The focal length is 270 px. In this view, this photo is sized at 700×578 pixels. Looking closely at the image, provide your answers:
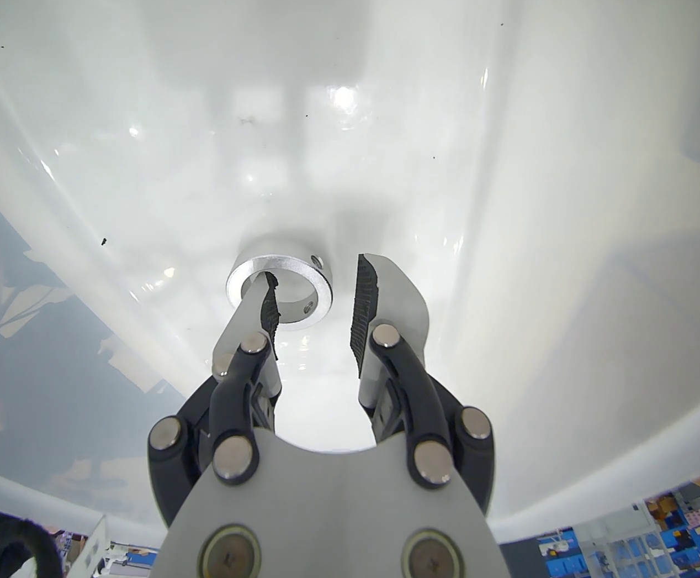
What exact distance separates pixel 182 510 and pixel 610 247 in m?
0.200

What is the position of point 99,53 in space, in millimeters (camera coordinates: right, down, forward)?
(-81, -76, 70)

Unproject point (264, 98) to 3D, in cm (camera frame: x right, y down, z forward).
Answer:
(-2.9, -6.4, 8.4)

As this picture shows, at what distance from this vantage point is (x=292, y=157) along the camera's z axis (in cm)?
9.8

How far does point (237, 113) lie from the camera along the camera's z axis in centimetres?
8.6

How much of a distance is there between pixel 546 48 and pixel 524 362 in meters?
0.197

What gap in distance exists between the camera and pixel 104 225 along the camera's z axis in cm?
11.1

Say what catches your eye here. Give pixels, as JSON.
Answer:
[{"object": "metal collar", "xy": [279, 289]}]

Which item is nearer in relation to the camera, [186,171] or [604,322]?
[186,171]

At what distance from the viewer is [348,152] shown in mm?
98

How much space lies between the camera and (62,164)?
92 millimetres

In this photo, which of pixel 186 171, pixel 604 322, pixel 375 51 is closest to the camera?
pixel 375 51

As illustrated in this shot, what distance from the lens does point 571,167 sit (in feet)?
0.346

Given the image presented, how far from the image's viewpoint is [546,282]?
0.488 ft

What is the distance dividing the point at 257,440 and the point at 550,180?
0.466 feet

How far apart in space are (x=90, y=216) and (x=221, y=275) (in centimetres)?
6.1

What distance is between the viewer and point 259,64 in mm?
78
